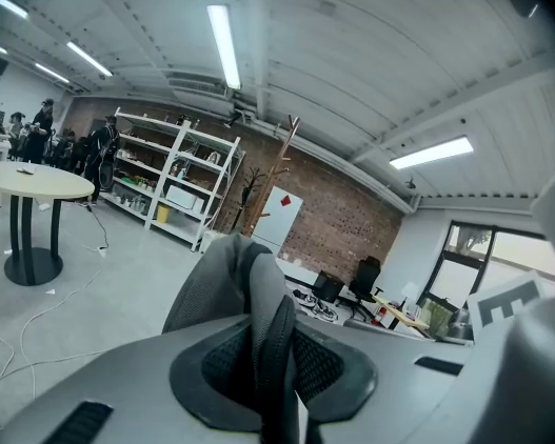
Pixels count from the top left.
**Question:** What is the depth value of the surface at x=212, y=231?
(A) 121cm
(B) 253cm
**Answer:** B

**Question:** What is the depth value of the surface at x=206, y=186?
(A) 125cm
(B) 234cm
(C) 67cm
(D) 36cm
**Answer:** B

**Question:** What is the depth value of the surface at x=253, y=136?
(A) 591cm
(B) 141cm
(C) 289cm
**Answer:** C

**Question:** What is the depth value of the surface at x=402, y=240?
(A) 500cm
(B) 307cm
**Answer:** B

